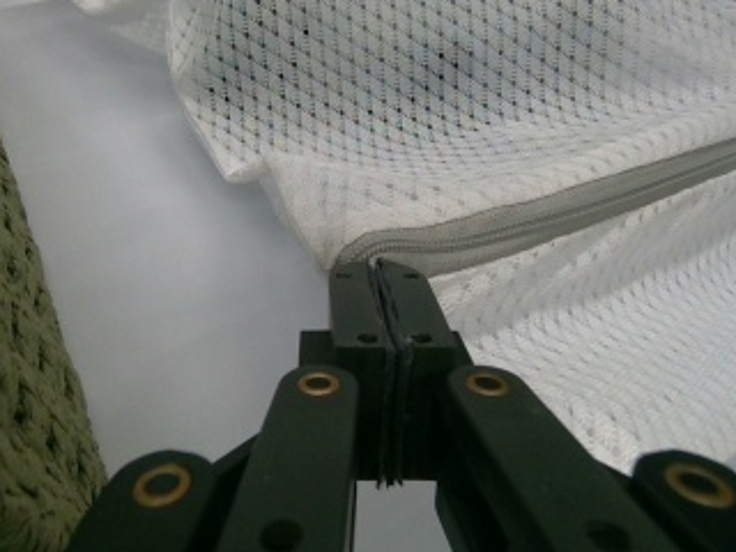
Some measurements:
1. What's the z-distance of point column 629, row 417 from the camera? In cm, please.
15.5
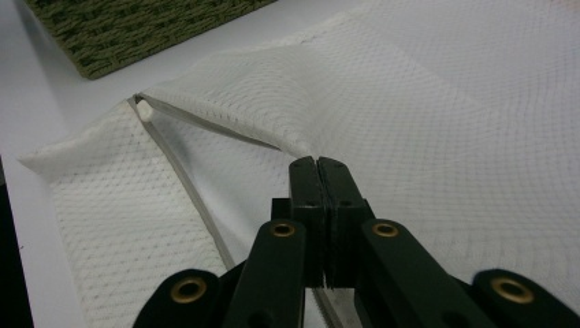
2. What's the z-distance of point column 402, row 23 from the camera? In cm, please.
29.7
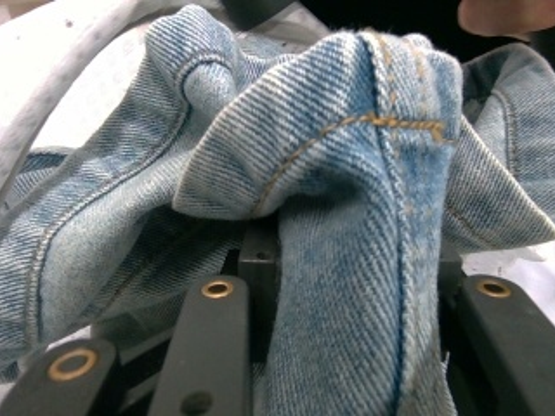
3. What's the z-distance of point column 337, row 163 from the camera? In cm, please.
6.1
